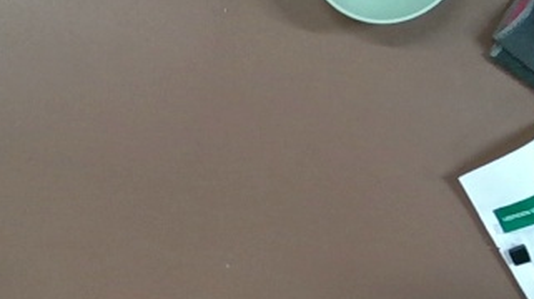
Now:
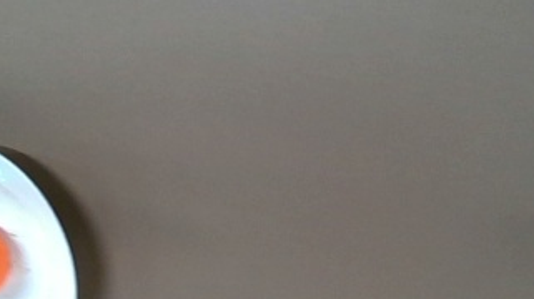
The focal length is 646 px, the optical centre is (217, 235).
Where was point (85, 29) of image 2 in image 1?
out of view
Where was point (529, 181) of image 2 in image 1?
[188, 154]
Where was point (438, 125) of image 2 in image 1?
[120, 112]
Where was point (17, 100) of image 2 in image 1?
out of view
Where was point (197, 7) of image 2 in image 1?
out of view
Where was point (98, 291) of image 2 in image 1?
out of view
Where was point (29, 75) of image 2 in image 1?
out of view
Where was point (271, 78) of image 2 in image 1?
out of view
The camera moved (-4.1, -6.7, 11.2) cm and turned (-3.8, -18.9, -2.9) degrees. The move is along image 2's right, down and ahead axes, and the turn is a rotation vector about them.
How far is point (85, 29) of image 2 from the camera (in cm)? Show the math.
Match in image 1: out of view, so can't triangulate
Depth: about 49.8 cm
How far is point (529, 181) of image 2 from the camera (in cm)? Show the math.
Match in image 1: (188, 154)
Lens distortion: small
Without the rotation = (188, 154) rotated by (3.8, 18.9, 2.9) degrees = (413, 109)
Parallax in x = 413 - 529 = -116 px
Pixels from centre = 413 - 217 = 196 px
Depth = (focal length * move right - pixels from centre * move ahead) / parallax = (646 * (-4.1) - 196 * 11.2) / (-116) = (-2648.6 - 2195.2) / (-116) = -4843.8 / (-116) = 41.8 cm
